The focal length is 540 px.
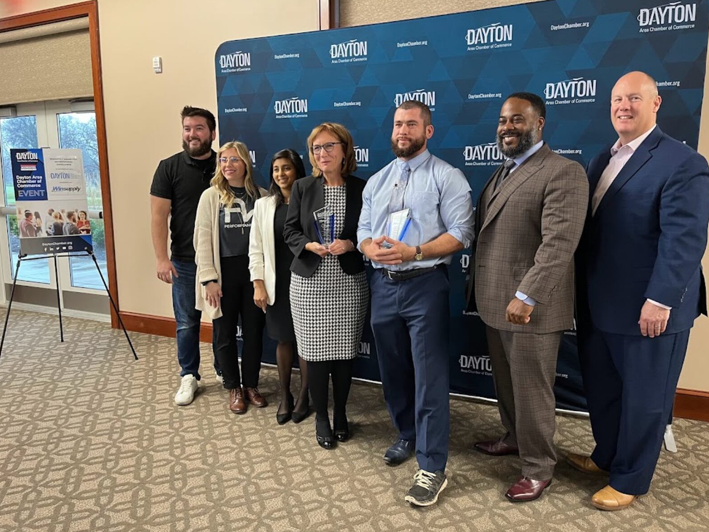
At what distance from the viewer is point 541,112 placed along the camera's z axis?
6.94 feet

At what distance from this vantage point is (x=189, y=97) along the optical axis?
4.07 meters

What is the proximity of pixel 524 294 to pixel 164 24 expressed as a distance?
3512 millimetres

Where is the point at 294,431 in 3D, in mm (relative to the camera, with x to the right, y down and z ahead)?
(-318, 884, 2862)

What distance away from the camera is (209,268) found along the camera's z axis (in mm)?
3003

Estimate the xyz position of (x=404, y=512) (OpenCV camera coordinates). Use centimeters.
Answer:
(20, 100, 217)

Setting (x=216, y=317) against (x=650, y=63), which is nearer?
(x=650, y=63)

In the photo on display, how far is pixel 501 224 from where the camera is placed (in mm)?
2147

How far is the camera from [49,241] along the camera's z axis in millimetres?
3911

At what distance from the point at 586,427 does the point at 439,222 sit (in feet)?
4.91

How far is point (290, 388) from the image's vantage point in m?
3.28

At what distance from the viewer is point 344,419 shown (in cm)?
279

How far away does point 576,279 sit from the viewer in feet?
7.48

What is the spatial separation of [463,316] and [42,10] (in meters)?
4.30

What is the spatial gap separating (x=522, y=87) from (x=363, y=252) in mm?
1307

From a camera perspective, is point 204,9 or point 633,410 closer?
point 633,410

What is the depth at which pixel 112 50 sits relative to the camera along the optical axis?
14.2 feet

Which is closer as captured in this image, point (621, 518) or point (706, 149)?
point (621, 518)

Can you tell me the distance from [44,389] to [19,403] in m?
0.21

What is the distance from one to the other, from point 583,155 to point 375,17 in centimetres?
152

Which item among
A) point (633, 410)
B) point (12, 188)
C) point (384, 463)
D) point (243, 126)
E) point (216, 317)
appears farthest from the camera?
point (12, 188)

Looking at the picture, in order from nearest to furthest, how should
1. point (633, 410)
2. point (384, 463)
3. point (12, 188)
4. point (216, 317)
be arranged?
point (633, 410)
point (384, 463)
point (216, 317)
point (12, 188)

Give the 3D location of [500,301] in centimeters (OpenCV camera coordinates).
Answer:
(59, 15, 218)
